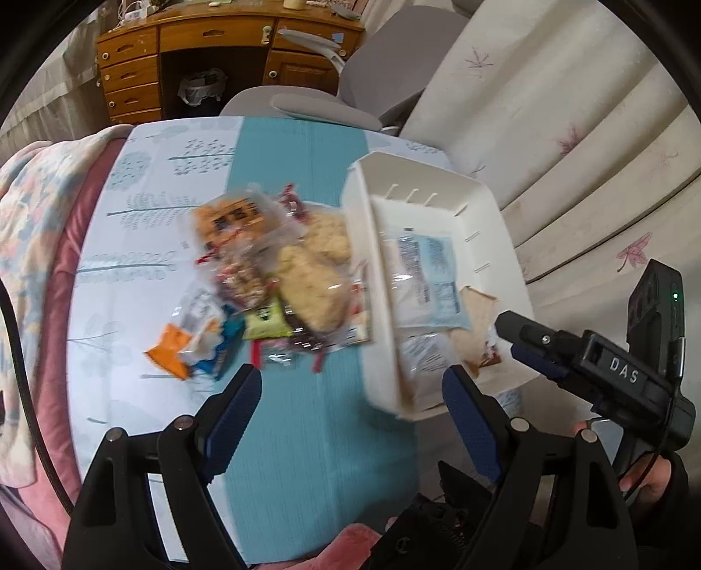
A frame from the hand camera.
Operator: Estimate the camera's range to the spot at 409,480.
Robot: Roughly 27.6 cm from the viewpoint.
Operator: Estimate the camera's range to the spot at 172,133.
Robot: Roughly 31.9 cm from the viewpoint.
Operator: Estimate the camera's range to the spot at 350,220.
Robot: Roughly 32.6 cm from the viewpoint.
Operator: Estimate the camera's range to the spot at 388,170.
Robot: Roughly 34.5 cm from the viewpoint.
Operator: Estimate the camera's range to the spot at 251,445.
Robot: Roughly 23.7 cm from the viewpoint.
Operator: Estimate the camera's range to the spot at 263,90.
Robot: Roughly 69.2 cm from the viewpoint.
